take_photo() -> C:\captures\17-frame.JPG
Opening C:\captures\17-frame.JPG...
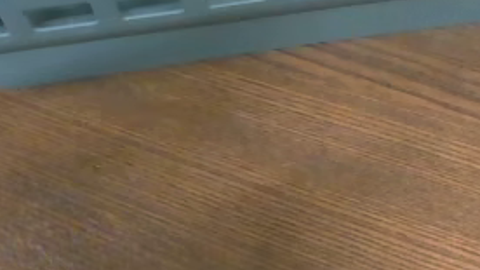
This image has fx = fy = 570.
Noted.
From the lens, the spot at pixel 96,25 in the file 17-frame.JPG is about 247 mm away.
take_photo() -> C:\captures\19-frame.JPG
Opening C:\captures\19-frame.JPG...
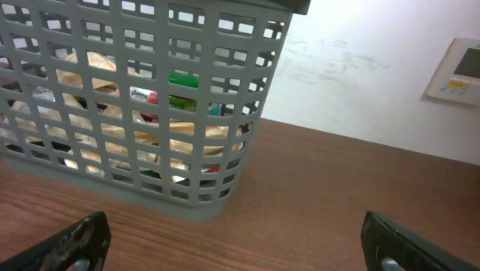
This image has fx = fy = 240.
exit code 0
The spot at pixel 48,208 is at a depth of 291 mm.
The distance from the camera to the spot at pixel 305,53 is 546 mm.
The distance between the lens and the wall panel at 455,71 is 508 mm.
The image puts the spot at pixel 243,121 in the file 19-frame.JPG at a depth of 222 mm.
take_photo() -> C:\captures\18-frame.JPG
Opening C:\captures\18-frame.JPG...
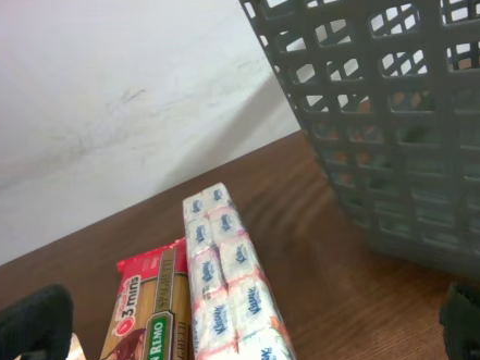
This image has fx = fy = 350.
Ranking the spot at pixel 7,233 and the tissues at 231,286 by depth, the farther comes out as the spot at pixel 7,233.
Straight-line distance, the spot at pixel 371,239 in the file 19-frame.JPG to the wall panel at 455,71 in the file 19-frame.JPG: 616 mm.
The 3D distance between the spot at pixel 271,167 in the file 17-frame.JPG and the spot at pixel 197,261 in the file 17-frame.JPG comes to 52 mm.
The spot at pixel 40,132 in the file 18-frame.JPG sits 571 mm from the camera.
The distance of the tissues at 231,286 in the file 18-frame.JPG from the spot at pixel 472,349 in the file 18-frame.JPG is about 210 mm.
